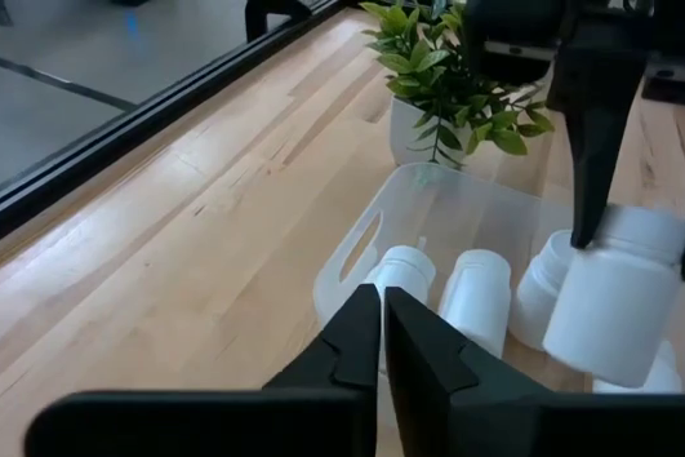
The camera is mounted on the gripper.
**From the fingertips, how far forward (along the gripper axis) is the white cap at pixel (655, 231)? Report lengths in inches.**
About 2 inches.

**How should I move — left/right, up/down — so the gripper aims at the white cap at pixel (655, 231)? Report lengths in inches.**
Slide 4 inches to the right and 0 inches up.

